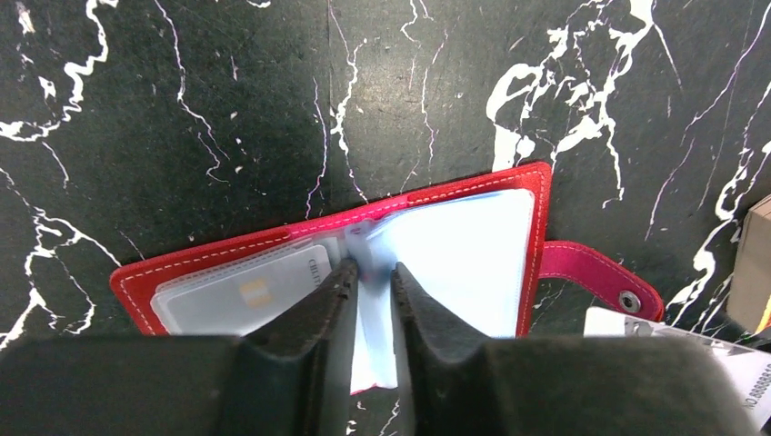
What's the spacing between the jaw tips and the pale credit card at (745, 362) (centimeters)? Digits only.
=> 11.8
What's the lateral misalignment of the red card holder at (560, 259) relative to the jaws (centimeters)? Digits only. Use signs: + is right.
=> 8.3
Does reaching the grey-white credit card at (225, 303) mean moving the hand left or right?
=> left
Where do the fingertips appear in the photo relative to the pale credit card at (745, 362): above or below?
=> above
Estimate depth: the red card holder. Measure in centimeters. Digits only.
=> 17.3
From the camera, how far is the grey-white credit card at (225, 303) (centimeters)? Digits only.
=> 13.5
